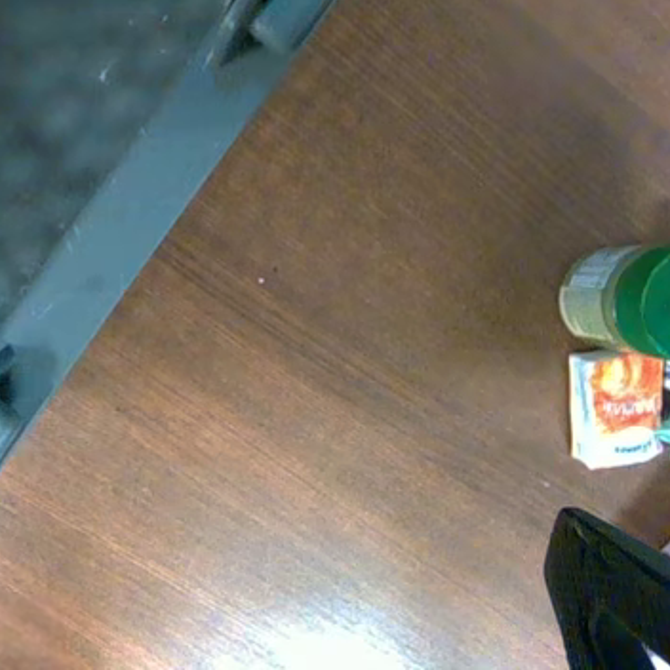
### How far ahead of the fingertips is the orange packet, measured along the gripper's pointing direction, in mm?
Approx. 277 mm.

### Measure the sideways offset of the orange packet from the jaws. I need it in mm.
Something like 241 mm to the right.

